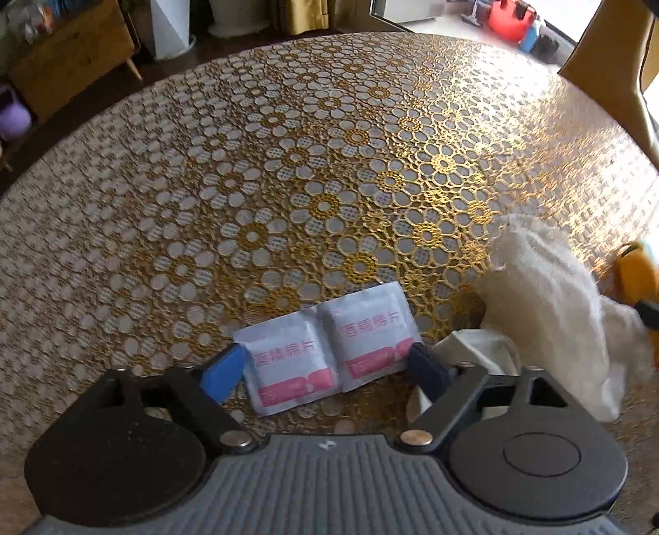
> Taking depth into account, what's the distance between point (x=526, y=66) and point (x=526, y=84)?
a. 6 centimetres b. 4 centimetres
a
> closest to cam between point (x=526, y=84) and point (x=205, y=157)?
a. point (x=205, y=157) b. point (x=526, y=84)
a
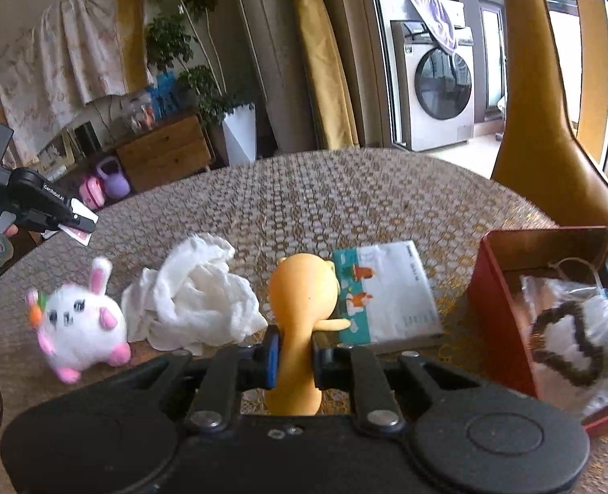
> Taking depth into account, what's the distance between point (x=96, y=98) and point (x=382, y=55)?
a. 101 centimetres b. 162 centimetres
b
> closest to cam between point (x=251, y=111) and point (x=260, y=349)?
a. point (x=251, y=111) b. point (x=260, y=349)
b
